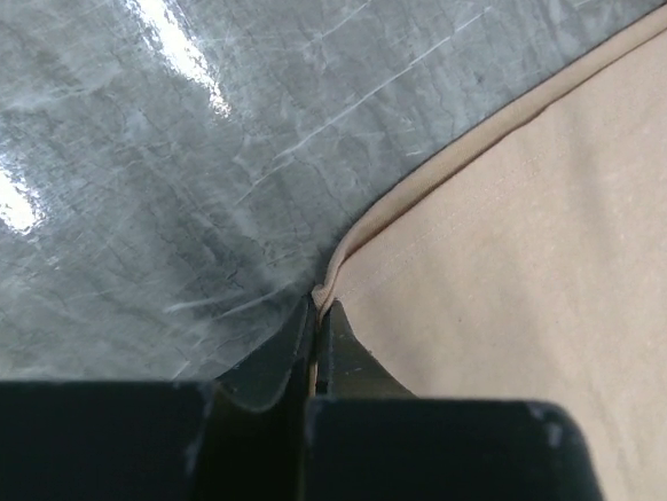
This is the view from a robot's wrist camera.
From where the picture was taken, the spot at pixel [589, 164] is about 18.3cm away.
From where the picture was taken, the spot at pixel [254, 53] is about 12.9cm away.
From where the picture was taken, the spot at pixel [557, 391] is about 21.5cm away.
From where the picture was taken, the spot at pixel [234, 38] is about 12.6cm away.
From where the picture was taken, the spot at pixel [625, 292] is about 21.4cm away.
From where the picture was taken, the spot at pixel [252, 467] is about 5.3cm away.
